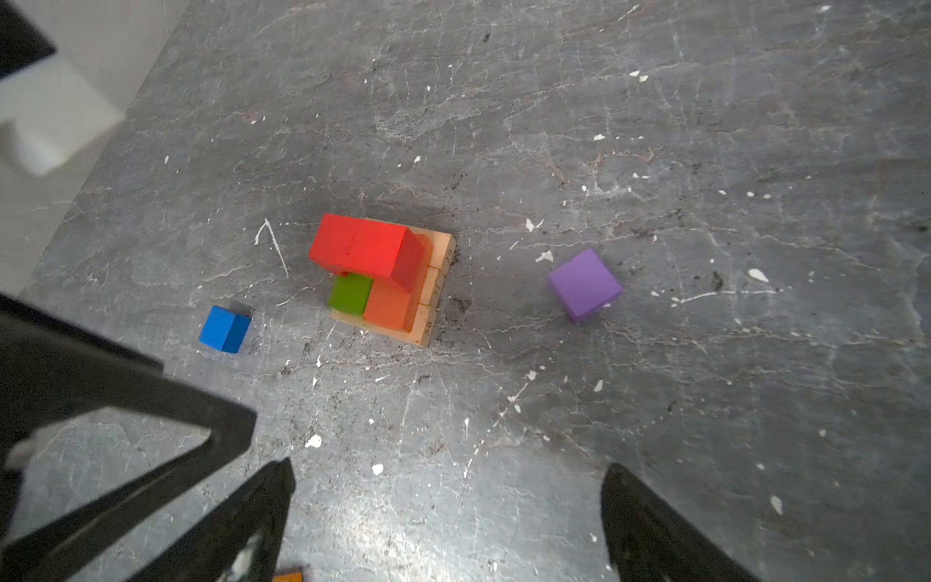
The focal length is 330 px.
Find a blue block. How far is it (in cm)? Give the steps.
Pixel: (224, 328)
Opposite edges: (205, 322), (243, 337)
Size in pixels = √((243 - 205)² + (337 - 322)²) = 41 px
Actual size ≈ 3.3 cm
Distance = focal length · actual size / size in pixels = 330 · 3.3 / 41 = 26.6 cm
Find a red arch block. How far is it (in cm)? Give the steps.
Pixel: (376, 249)
Opposite edges: (316, 235), (419, 263)
Size in pixels = √((419 - 316)² + (263 - 235)²) = 107 px
Actual size ≈ 6.5 cm
Distance = focal length · actual size / size in pixels = 330 · 6.5 / 107 = 20.0 cm
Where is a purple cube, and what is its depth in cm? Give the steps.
Pixel: (583, 282)
Opposite edges: (570, 260), (599, 308)
Size in pixels = √((599 - 570)² + (308 - 260)²) = 56 px
Actual size ≈ 3.1 cm
Distance = focal length · actual size / size in pixels = 330 · 3.1 / 56 = 18.3 cm
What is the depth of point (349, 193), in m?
0.28
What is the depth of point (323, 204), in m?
0.29
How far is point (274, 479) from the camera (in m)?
0.09
